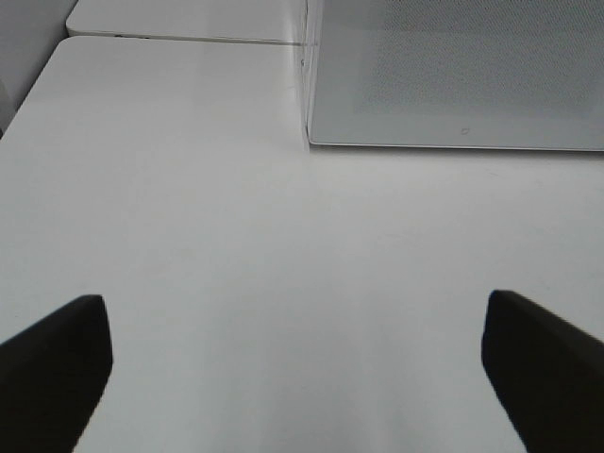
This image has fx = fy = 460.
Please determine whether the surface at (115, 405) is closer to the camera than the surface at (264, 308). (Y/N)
Y
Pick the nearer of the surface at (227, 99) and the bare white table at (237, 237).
bare white table at (237, 237)
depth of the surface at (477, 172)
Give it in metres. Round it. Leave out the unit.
0.52
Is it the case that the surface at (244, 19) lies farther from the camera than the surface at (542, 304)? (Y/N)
Y
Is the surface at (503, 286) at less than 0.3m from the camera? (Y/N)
N
